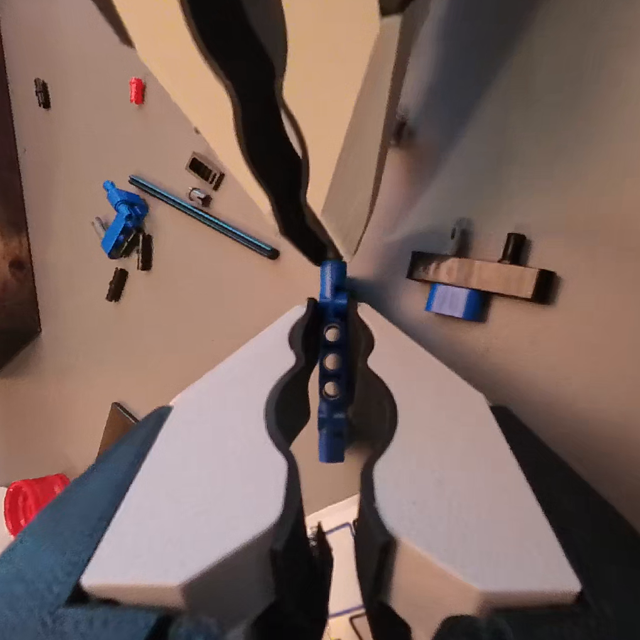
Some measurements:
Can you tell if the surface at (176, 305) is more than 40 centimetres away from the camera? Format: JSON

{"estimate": false}

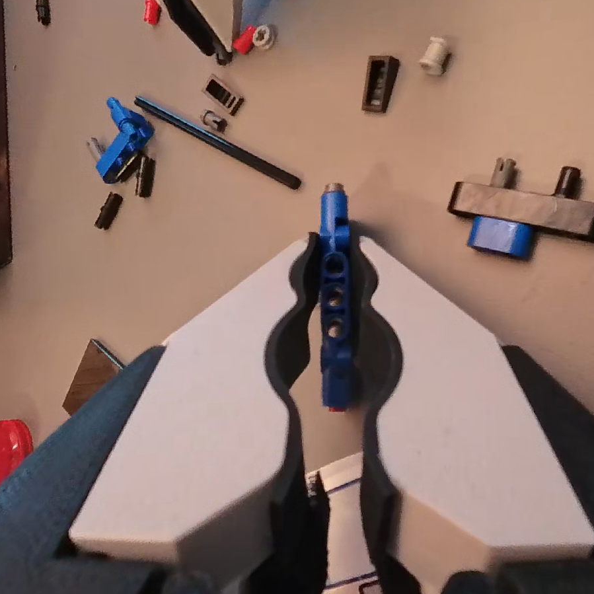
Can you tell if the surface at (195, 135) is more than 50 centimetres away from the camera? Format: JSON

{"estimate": false}

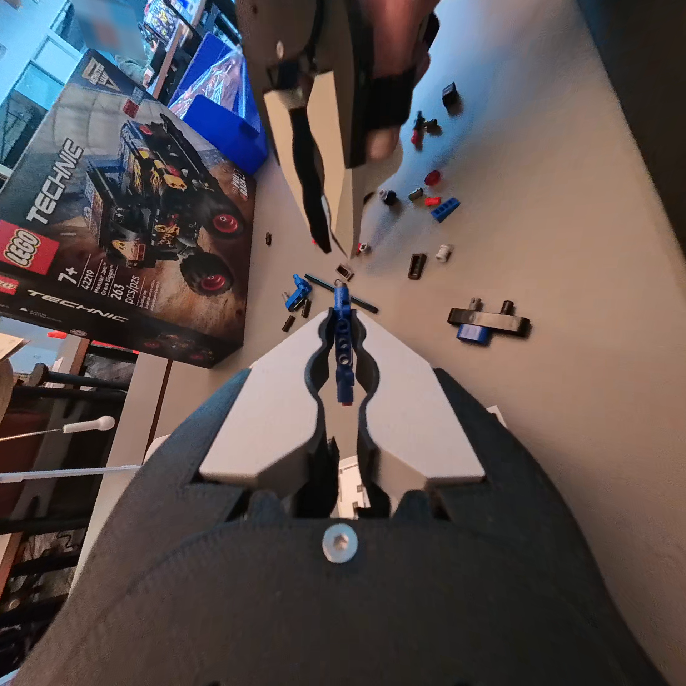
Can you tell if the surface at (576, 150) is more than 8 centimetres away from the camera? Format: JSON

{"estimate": true}

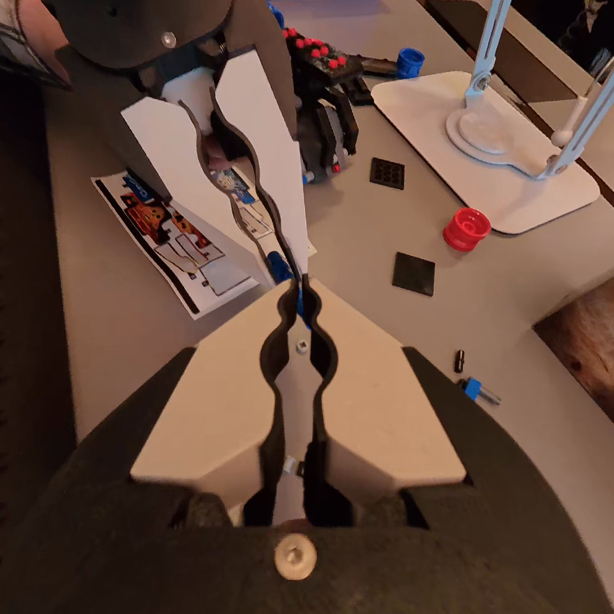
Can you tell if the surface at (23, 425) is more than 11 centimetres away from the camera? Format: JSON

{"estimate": true}

